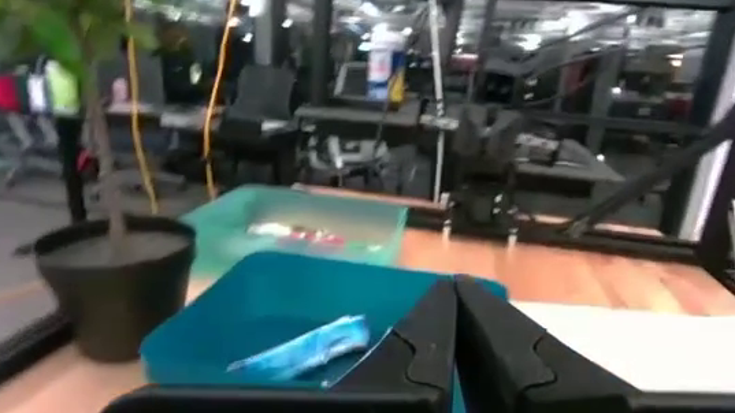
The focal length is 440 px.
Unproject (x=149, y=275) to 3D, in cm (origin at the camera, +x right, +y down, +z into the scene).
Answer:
(-17.4, 5.6, 36.5)

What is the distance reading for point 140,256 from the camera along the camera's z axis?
40.6 cm

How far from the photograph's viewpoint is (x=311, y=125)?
1.174 m

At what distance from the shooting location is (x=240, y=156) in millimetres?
2376

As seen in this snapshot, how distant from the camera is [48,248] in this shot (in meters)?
0.388

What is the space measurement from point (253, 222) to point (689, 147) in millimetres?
708

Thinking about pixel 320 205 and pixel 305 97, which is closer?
pixel 320 205

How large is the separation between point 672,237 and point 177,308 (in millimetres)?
812

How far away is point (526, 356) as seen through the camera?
6.3 cm

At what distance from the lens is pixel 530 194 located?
1030 millimetres

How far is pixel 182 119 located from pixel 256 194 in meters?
1.617

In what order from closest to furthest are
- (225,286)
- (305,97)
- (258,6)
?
(225,286), (305,97), (258,6)

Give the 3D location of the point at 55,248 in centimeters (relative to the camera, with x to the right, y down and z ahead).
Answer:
(-26.4, 3.6, 39.1)

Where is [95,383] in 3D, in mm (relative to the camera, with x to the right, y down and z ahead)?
(-220, 144, 367)

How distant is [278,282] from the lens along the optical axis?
1.519ft

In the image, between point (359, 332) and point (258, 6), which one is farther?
point (258, 6)

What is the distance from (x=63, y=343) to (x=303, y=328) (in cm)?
21.0

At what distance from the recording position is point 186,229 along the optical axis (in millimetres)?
432

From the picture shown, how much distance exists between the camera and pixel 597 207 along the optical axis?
2.432ft

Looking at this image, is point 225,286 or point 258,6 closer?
point 225,286

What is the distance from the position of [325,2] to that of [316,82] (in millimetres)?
198

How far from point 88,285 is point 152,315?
5.4cm

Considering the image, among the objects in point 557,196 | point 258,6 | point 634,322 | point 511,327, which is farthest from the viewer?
point 258,6
